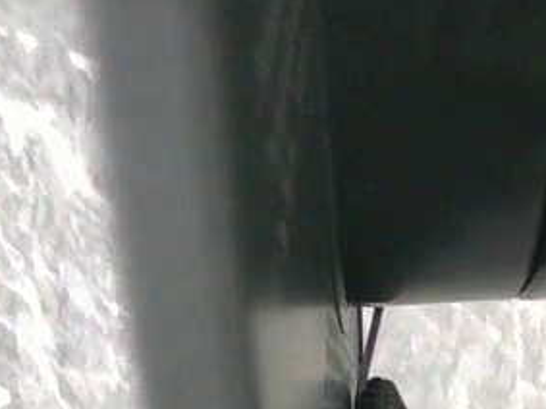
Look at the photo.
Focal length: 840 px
**I'd like the distance from the camera to pixel (8, 37).
a: 70 cm
b: 42 cm**
b

**Report the depth value at the hub near (444, 56).
a: 4 cm
b: 1 cm
c: 2 cm
d: 8 cm**
d

**Which sits further from the lens, pixel (37, 93) or pixel (413, 188)?
a: pixel (37, 93)
b: pixel (413, 188)**
a

**What's the distance from my viewpoint to pixel (464, 168)?
a: 8 cm
b: 5 cm**
a

**Work out whether pixel (22, 188) or pixel (479, 197) is the more distant one.
a: pixel (22, 188)
b: pixel (479, 197)**
a

**If you stretched a string from pixel (502, 10) straight to pixel (22, 188), how long would it be?
a: 25 cm
b: 83 cm
c: 38 cm
d: 56 cm**
c

**the depth at pixel (502, 10)?
a: 5 cm
b: 8 cm**
b

